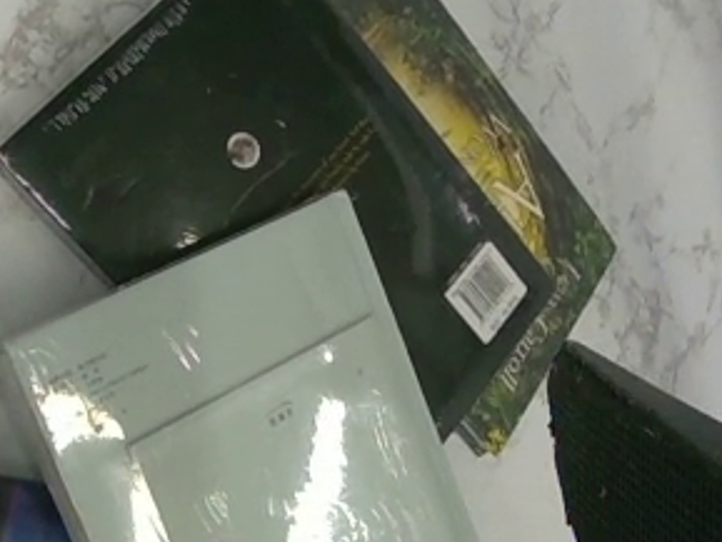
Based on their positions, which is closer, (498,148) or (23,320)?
(23,320)

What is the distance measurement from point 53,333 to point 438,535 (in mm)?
177

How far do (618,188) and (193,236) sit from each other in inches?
11.94

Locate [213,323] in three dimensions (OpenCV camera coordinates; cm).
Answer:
(-5.2, 1.8, 34.2)

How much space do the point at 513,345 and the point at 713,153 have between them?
0.919 ft

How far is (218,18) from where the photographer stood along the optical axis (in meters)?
0.379

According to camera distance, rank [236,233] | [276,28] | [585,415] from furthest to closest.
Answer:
[276,28], [236,233], [585,415]

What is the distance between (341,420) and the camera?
1.213 ft

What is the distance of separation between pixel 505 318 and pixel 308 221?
4.72 inches

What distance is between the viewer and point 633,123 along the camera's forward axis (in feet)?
1.986

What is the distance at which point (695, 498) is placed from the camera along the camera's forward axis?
0.103m

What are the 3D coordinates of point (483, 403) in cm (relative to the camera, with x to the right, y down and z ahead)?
(5.6, 6.1, 46.5)

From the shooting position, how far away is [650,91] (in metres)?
0.623

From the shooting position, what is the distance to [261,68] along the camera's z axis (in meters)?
0.389

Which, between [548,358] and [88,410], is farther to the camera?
[548,358]

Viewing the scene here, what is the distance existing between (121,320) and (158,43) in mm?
113

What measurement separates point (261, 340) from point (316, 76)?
0.118 metres

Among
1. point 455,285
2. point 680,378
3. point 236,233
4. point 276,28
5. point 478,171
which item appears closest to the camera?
point 236,233

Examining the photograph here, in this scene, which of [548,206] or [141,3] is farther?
[548,206]

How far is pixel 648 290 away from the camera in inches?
23.06

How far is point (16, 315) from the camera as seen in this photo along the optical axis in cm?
34.5

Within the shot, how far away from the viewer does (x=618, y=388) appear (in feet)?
0.415

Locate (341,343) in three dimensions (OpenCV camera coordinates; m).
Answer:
(-0.008, 0.027, 0.375)
